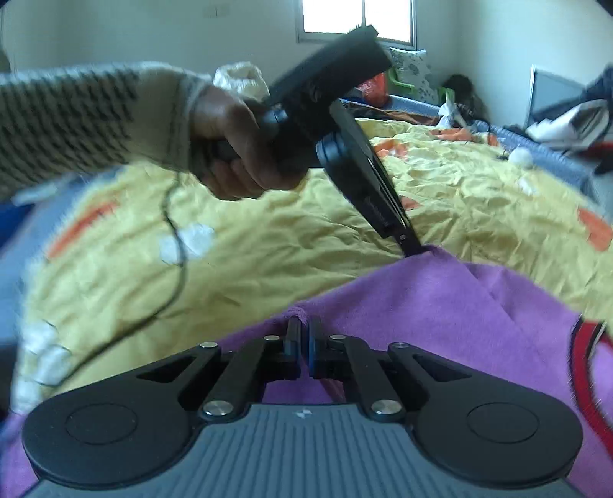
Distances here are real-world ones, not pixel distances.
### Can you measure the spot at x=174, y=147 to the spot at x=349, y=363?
20.7 centimetres.

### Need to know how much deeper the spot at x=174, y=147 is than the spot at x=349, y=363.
12.3 centimetres.

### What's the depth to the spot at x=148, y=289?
23.3 centimetres.

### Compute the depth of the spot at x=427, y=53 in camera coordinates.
191.6 centimetres.

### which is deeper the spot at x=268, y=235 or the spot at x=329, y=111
The spot at x=268, y=235.

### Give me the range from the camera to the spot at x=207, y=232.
29.8 centimetres.

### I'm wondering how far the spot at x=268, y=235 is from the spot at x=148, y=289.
12.8 centimetres.

